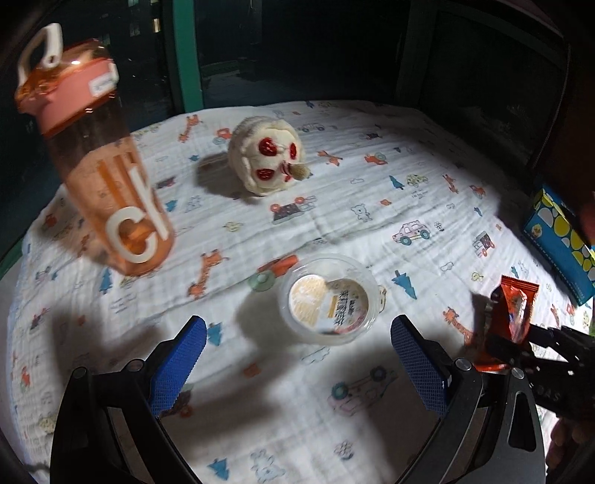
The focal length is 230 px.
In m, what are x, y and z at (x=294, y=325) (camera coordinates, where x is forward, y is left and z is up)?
(0.139, 0.001, -0.046)

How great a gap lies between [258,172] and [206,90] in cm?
24.7

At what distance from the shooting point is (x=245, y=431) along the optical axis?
0.119 meters

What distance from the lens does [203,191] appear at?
0.265 metres

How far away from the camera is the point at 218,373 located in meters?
0.144

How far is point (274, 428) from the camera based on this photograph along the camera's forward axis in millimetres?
122

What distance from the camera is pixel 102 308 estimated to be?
0.162m

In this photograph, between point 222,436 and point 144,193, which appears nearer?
point 222,436

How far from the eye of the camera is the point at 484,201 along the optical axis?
0.286 metres

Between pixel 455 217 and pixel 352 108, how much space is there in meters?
0.360

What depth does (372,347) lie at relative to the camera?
160 millimetres

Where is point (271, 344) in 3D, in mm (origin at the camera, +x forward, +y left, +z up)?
(160, 19, -68)

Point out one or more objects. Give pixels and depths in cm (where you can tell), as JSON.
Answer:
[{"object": "white cartoon-print cloth", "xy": [372, 194], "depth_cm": 27.1}, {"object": "orange water bottle", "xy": [100, 160]}, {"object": "clear plastic cup", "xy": [329, 298]}, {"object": "cream plush toy", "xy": [266, 155], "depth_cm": 21.0}]

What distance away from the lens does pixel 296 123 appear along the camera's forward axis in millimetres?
388

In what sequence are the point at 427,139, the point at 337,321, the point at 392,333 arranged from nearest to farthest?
the point at 392,333, the point at 337,321, the point at 427,139

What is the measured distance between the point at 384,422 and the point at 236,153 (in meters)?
0.279

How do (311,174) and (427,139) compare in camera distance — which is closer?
(311,174)

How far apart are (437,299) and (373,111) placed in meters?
0.485
